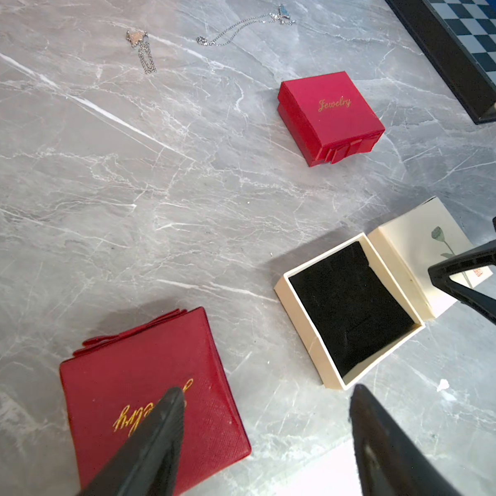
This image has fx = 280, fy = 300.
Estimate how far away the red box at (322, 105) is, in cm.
28.9
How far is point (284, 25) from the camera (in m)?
0.39
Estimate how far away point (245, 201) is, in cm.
26.6
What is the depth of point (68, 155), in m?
0.24
